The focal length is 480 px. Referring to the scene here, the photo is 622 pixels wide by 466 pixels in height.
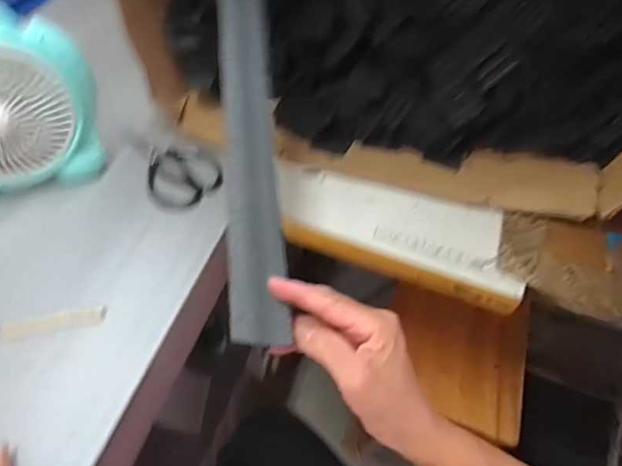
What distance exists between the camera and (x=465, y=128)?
2.105ft

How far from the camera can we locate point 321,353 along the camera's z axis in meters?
0.359

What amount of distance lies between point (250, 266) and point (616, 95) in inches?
18.94

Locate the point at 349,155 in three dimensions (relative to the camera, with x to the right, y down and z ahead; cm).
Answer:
(5.1, -11.2, 69.6)

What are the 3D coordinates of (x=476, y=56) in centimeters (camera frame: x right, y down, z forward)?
(18.6, -20.4, 57.0)

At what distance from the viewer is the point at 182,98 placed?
685 millimetres

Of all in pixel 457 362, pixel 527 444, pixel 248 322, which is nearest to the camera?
pixel 248 322

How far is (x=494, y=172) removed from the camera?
2.216 ft

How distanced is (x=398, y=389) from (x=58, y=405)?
0.340 metres

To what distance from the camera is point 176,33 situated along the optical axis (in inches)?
25.12

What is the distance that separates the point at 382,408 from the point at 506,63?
411mm

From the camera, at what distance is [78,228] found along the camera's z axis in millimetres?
601

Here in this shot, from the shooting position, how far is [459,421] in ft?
2.763

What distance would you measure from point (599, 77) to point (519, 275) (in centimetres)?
23.9

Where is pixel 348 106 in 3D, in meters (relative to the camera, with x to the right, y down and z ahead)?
(0.049, -0.176, 0.669)

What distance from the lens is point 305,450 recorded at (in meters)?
0.617

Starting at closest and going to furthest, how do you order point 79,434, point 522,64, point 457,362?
1. point 79,434
2. point 522,64
3. point 457,362

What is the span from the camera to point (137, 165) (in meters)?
0.663

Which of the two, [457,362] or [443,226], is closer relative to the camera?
[443,226]

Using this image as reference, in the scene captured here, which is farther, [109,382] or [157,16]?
[157,16]

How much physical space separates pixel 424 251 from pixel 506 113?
198mm

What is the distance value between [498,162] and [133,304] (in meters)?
0.504

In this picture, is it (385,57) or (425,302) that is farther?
(425,302)
